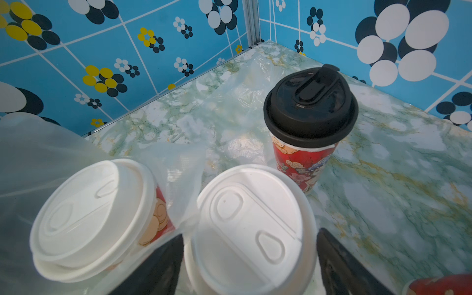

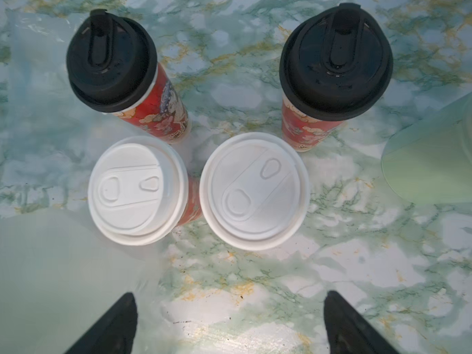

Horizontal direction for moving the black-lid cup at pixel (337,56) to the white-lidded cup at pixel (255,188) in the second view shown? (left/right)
left
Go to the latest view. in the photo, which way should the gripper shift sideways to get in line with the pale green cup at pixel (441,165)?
right
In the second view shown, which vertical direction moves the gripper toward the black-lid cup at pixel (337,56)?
up
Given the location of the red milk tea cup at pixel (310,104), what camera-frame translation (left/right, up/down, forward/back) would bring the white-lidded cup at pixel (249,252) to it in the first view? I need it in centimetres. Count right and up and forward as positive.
(6, 9, 6)
